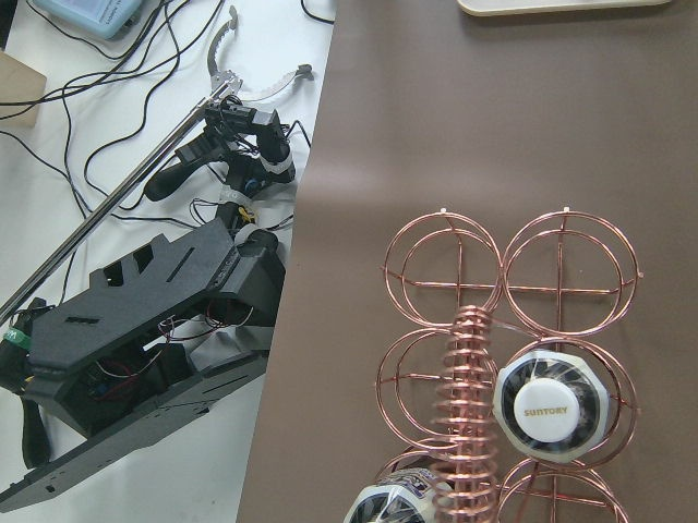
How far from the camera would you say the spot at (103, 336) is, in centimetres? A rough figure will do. 52 centimetres or so.
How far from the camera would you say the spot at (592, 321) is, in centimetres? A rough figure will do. 44 centimetres or so.
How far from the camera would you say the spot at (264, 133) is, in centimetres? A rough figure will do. 59 centimetres or so.
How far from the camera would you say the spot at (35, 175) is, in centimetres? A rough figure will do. 83 centimetres or so.
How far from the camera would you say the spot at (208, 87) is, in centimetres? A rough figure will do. 74 centimetres or so.
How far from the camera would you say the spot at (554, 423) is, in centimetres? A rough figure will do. 28 centimetres or so.
